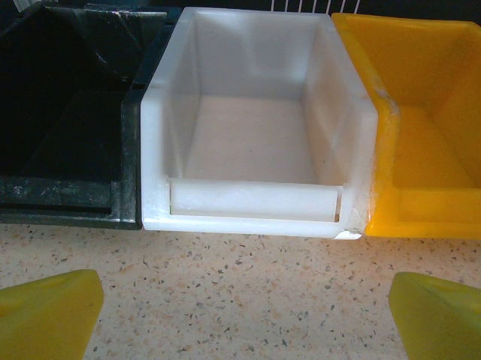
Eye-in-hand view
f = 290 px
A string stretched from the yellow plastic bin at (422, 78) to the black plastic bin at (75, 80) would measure 32.7 centimeters.
